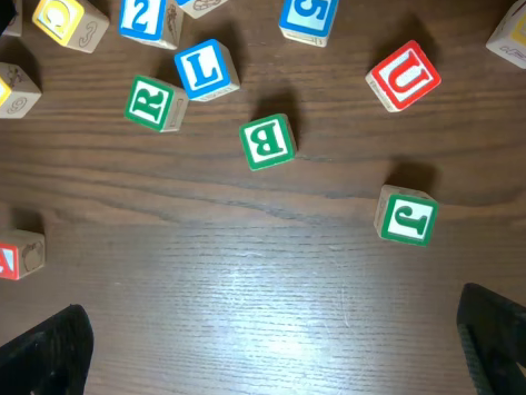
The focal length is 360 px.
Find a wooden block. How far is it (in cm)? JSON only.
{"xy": [15, 250], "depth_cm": 28.0}
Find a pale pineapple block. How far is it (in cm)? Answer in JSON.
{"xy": [5, 95], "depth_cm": 25.3}
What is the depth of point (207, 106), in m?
0.26
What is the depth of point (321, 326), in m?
0.28
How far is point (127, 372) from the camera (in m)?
0.32
